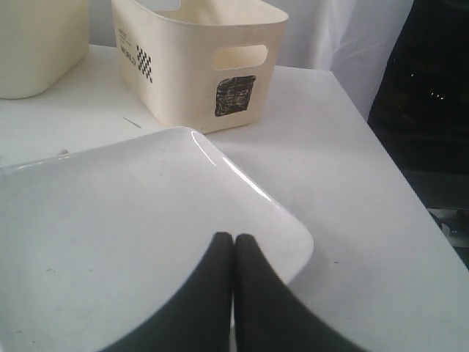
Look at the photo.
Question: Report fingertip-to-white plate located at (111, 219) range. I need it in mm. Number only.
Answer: 255

